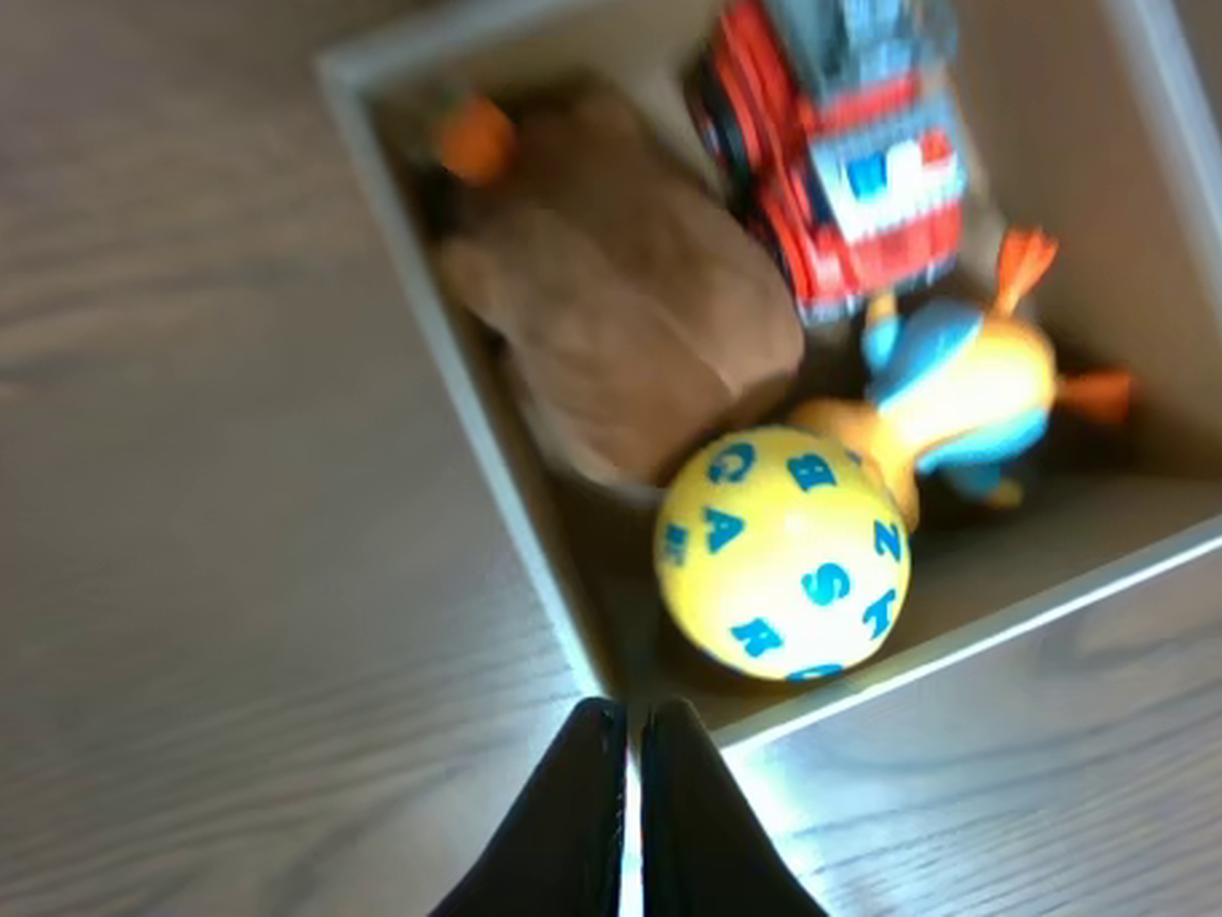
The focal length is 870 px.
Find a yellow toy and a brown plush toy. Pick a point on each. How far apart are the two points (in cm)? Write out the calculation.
Yellow toy: at (783, 556), depth ≈ 20.1 cm
Brown plush toy: at (598, 261), depth ≈ 21.8 cm
Difference in the image plane ≈ 8.3 cm
Depth difference = 21.8 − 20.1 = 1.7 cm
Distance = √(difference in the image plane² + depth difference²) = √(8.3² + 1.7²) = 8.5 cm
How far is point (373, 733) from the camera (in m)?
0.311
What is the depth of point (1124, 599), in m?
0.319
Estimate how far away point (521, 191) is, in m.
0.228
